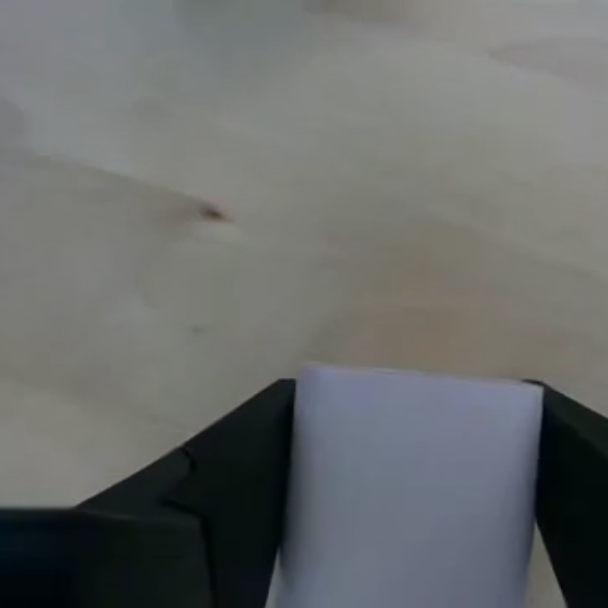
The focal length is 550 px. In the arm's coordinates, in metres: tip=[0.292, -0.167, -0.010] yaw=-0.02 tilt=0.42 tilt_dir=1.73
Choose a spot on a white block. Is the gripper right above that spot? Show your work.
White block: pixel (418, 490)
Going straight down, the gripper lands at: (403, 404)
Offset right in the picture ~ 0.002 m
Offset up in the picture ~ -0.010 m
Picture right, in the arm's axes = (cos(yaw), sin(yaw)) = (cos(-0.02), sin(-0.02)) = (1.000, -0.020)
Picture up, in the arm's axes = (-sin(yaw), cos(yaw)) = (0.020, 1.000)
Move = offset right * picture right + offset up * picture up = 0.002 * (1.000, -0.020) + (-0.010) * (0.020, 1.000) = (0.002, -0.010) m
Target = tip + move = (0.292, -0.167) + (0.002, -0.010) = (0.294, -0.177) m
Distance to move = sqrt(0.002**2 + (-0.010)**2) = 0.010 m
Lined up (within 0.02 m)? 0.010 < 0.02, so yes
